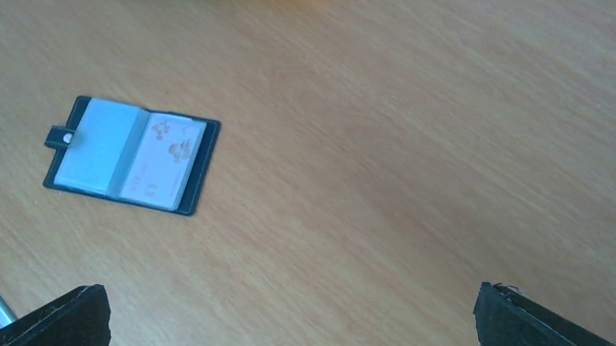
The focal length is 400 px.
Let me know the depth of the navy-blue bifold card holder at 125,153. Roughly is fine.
39cm.

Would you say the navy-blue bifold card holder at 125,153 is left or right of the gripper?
Left.

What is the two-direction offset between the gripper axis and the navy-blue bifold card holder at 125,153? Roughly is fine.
Left 16cm, down 9cm.

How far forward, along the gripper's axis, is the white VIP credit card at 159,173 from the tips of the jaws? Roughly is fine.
27cm.

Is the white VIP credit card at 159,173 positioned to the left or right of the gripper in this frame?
Left.

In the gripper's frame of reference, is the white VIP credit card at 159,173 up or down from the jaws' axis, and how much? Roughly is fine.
Down 10cm.

